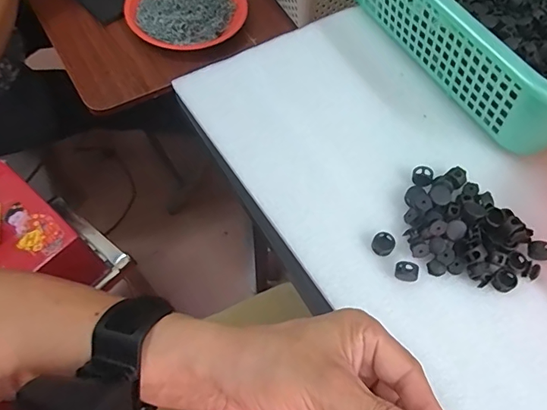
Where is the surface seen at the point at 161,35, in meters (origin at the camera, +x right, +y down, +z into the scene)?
(-0.178, -0.273, 0.732)

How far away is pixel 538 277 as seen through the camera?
0.333 meters

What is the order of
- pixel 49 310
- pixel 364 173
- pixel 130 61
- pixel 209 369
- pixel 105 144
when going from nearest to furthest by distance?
1. pixel 209 369
2. pixel 49 310
3. pixel 364 173
4. pixel 130 61
5. pixel 105 144

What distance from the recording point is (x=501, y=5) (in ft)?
1.502

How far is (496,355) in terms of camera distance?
312 millimetres

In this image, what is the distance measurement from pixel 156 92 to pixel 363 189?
44.8cm

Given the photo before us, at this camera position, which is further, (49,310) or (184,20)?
(184,20)

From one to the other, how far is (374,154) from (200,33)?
1.569 ft

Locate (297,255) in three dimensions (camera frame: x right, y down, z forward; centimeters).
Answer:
(1.9, 3.9, 35.1)

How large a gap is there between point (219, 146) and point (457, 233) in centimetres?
20.9

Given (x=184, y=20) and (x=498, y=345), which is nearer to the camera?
(x=498, y=345)

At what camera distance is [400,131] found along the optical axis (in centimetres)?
40.1

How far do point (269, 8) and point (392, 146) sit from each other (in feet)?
1.733

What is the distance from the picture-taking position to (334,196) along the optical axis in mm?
374

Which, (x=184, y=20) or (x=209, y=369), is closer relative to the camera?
(x=209, y=369)

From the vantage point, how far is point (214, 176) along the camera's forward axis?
3.756 ft

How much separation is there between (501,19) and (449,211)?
0.242 meters

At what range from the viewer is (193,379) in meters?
0.259

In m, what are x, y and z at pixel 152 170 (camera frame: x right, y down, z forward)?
(-0.293, -0.087, 1.130)

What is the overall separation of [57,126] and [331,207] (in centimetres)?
70.8

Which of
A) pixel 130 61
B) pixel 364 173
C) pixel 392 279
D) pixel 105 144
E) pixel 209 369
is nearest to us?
pixel 209 369

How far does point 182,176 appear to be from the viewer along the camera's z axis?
1145mm

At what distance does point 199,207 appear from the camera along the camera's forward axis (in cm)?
117.1
